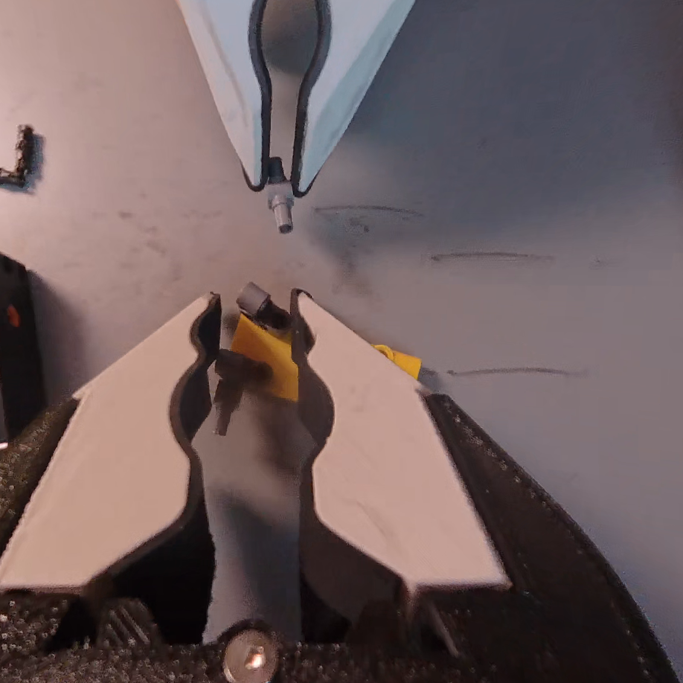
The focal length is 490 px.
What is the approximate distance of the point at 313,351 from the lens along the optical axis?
110mm

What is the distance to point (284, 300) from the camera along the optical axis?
0.516ft

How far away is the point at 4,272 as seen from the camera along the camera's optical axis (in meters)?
0.13

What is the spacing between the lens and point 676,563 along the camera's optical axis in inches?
6.23

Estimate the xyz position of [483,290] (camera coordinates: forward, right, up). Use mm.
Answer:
(165, 43, 16)

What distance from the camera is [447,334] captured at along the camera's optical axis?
0.16 metres

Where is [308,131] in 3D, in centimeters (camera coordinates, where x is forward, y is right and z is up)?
(13.0, -1.0, 5.5)

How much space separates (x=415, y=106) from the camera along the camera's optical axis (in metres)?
0.17

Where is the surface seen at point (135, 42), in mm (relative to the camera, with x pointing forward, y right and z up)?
(165, -73, 105)

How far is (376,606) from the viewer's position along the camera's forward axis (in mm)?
62

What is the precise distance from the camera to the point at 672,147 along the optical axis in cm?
17.7

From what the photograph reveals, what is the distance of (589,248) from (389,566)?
13.8cm

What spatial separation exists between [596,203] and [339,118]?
9.2 centimetres

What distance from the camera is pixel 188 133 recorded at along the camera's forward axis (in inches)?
6.38
